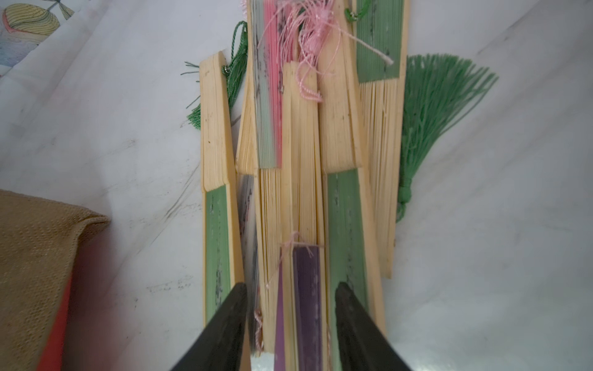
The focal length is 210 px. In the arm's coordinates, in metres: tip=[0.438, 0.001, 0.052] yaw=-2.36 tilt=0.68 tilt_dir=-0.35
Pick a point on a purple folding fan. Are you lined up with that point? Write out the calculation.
Purple folding fan: pixel (308, 272)
Going straight down, the gripper lands at: (297, 289)
Offset right in the picture: about 0.004 m
Offset up in the picture: about 0.007 m
Picture right, in the arm's axes = (cos(yaw), sin(yaw)) = (cos(-2.36), sin(-2.36)) = (-0.710, -0.704)
Picture up, in the arm's axes = (-sin(yaw), cos(yaw)) = (0.704, -0.710)
Move = offset right * picture right + offset up * picture up = 0.004 * (-0.710, -0.704) + 0.007 * (0.704, -0.710) = (0.002, -0.008) m
Target = tip + move = (0.438, 0.001) + (0.002, -0.008) = (0.440, -0.007) m
Distance to move = sqrt(0.002^2 + (-0.008)^2) = 0.008 m
Lined up (within 0.02 m)? 0.008 < 0.02, so yes
